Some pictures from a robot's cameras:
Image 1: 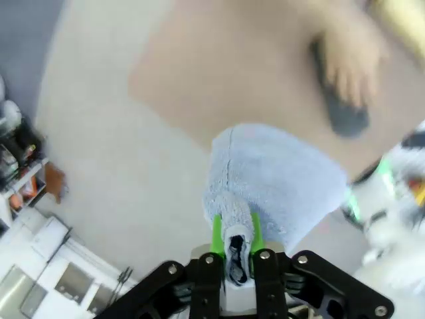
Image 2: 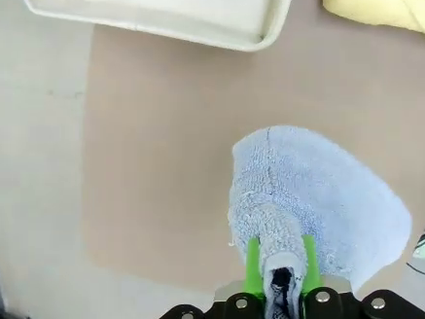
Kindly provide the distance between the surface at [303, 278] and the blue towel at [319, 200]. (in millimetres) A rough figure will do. 64
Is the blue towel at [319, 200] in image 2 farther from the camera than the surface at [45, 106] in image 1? Nope.
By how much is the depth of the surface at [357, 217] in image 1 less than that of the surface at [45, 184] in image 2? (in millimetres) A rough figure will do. 976
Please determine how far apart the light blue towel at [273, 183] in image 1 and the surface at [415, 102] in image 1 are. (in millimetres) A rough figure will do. 486
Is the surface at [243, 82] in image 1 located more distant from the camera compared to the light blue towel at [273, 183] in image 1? Yep.
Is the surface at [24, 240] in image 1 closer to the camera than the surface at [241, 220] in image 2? Nope.
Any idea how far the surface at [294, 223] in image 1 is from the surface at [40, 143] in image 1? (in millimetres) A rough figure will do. 2622
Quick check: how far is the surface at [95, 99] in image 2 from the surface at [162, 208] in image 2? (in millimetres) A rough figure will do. 204
